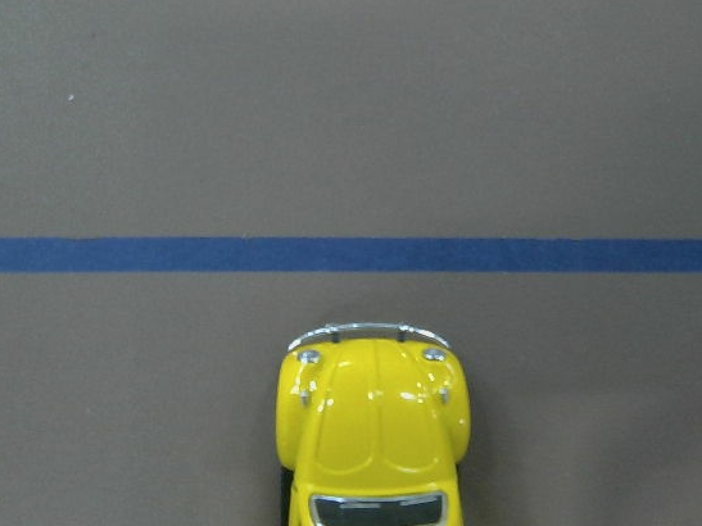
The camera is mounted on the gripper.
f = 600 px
3D distance between the point at [195, 209] and the point at [646, 335] = 5 in
the point at [119, 104] observed depth = 7 in
camera-to-point at [168, 495] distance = 6 in
measured depth of the point at [195, 209] = 7 in
the point at [154, 96] observed depth = 7 in
